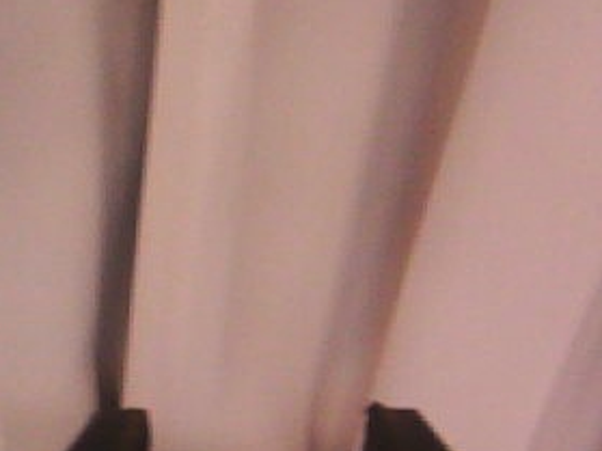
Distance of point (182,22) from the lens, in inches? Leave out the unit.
14.5
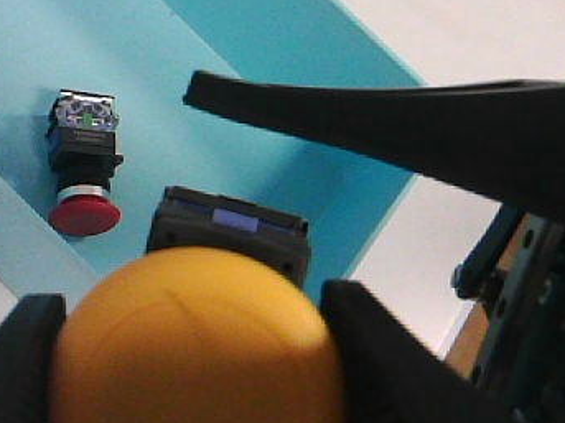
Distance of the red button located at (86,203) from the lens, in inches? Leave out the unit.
16.7
